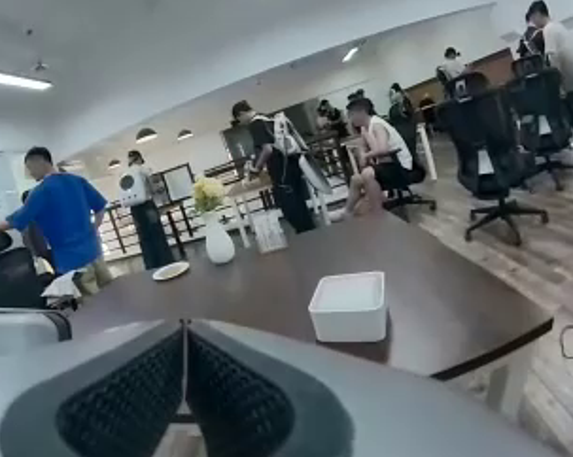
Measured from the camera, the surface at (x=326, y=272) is 0.79 m away.
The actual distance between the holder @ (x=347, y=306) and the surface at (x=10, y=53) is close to 4.49 m.
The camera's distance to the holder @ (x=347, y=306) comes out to 0.53 m.
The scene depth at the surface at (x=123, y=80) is 3.31 m.
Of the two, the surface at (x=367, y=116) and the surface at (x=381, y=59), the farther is the surface at (x=381, y=59).
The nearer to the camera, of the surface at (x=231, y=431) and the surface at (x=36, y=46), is the surface at (x=231, y=431).
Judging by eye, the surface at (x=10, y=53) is 2.04 m from the camera.
